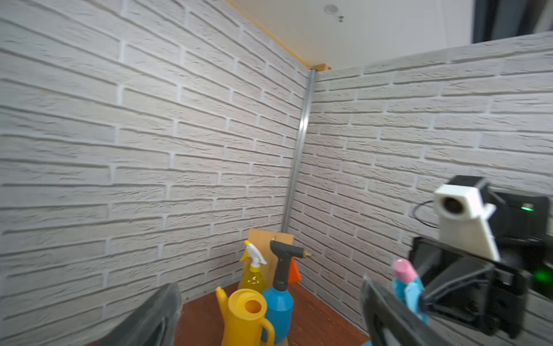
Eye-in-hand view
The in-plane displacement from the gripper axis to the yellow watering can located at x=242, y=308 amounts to 7 cm to the left and 37 cm down.
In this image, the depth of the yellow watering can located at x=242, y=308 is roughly 46 cm.
